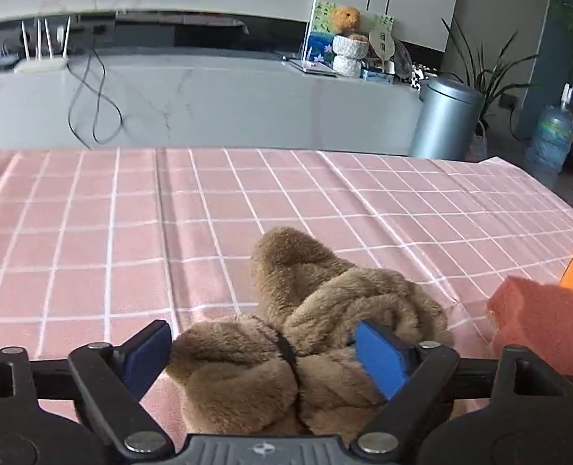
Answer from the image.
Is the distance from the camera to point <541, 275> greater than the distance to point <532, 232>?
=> No.
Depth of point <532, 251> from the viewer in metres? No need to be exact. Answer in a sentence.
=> Point <532, 251> sits about 0.36 meters away.
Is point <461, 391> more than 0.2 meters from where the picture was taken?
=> No.
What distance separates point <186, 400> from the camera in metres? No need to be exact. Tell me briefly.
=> Roughly 0.13 meters from the viewpoint.
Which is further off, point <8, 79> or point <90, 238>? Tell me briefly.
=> Point <8, 79>, I'd say.
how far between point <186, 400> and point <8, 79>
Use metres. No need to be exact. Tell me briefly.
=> Roughly 1.38 meters in a straight line.
